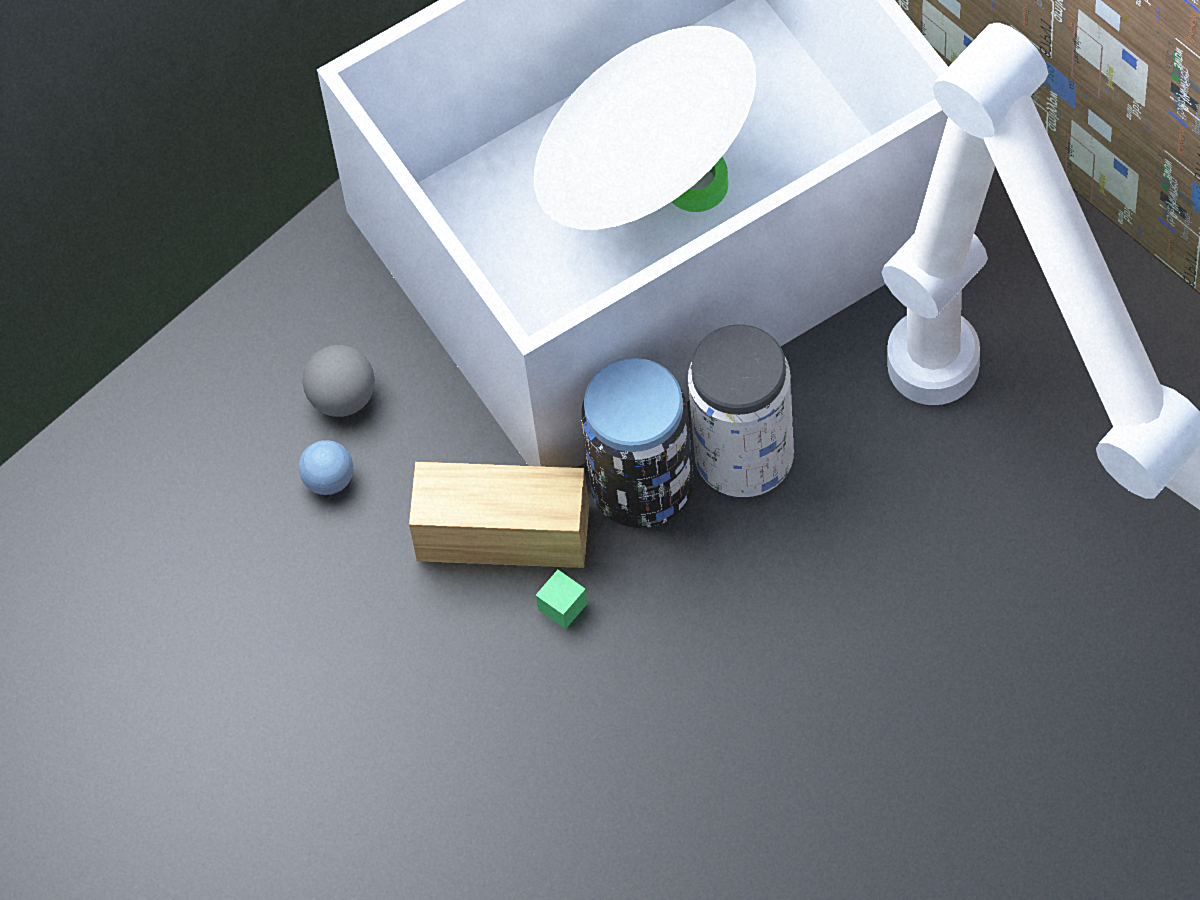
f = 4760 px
What's the distance from my viewpoint to the jar located at [741, 411]? Reply in plain English. Answer: I'd estimate 3.59 m.
Which is nearer to the camera, would you say: the block located at [499, 514] or the point at [328, 161]? Reply in plain English. Answer: Closer: the block located at [499, 514]
Find the distance between the plate located at [644, 127] and the camera. Reply in plain English. Answer: It's 3.73 m away.
How much distance separates the camera from the point at [523, 60]? Reply in plain English. Answer: 3.80 m from the camera.
